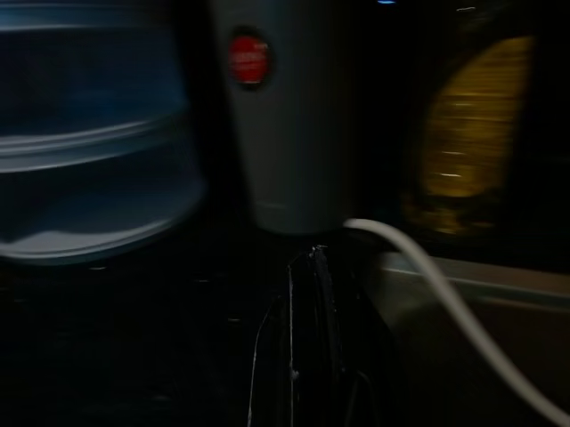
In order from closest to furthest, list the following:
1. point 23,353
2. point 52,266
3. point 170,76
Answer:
point 23,353 < point 52,266 < point 170,76

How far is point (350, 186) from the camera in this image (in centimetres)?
34.1

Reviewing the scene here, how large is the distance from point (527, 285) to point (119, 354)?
0.308m

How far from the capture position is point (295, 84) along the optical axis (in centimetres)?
28.0

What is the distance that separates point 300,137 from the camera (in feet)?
0.985

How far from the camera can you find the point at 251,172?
0.340 metres

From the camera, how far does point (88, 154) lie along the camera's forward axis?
0.968 ft

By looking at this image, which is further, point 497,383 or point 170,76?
point 170,76

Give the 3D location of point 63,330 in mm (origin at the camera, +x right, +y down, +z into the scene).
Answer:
(-159, 90, 252)

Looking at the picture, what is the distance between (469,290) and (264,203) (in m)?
0.194

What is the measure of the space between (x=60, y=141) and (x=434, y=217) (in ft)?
1.092

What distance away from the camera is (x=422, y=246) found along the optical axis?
0.334 m

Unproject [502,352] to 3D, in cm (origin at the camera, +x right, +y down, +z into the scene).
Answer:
(16.9, 11.8, 28.3)

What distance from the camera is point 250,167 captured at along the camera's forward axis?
1.108ft

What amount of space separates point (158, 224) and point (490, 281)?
30.5 centimetres

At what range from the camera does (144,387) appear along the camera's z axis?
0.204 meters

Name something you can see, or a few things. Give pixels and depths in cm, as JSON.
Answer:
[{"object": "grey cup", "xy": [285, 115], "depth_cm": 29.2}]
